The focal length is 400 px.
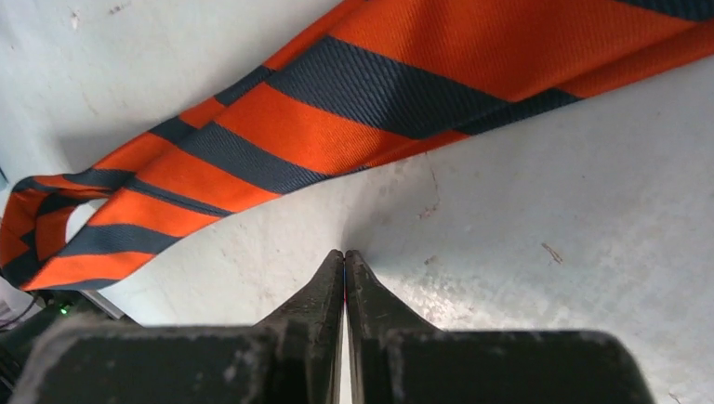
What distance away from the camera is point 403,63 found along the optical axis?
0.314 feet

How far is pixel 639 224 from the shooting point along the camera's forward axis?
0.10 m

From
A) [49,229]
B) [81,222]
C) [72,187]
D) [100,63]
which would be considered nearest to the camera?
[100,63]

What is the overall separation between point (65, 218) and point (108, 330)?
0.25 meters

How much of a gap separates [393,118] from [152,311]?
0.891ft

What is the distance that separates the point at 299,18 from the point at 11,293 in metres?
0.67

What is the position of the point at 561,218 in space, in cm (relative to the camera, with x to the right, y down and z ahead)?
(5.3, 0.4, 10.3)

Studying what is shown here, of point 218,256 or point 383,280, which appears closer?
point 383,280

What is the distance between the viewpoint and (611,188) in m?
0.09

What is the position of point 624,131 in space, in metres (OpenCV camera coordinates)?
(0.058, -0.015, 0.087)

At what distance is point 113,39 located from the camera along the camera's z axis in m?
0.16

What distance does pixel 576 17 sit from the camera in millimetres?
79

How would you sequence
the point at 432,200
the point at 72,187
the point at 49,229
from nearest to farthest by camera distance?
the point at 432,200, the point at 72,187, the point at 49,229

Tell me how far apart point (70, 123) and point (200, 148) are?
0.13 m

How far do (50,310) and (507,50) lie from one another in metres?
0.44

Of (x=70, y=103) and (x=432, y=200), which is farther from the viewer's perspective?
(x=70, y=103)

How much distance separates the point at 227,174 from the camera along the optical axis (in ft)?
0.46

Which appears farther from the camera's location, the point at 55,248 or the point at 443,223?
the point at 55,248

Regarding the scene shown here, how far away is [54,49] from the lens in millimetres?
186

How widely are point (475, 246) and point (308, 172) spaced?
5.6 cm

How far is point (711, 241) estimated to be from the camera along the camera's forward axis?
8.9cm

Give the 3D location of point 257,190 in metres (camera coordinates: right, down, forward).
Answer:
(-0.035, -0.004, 0.140)

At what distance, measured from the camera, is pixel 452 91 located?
3.76 inches
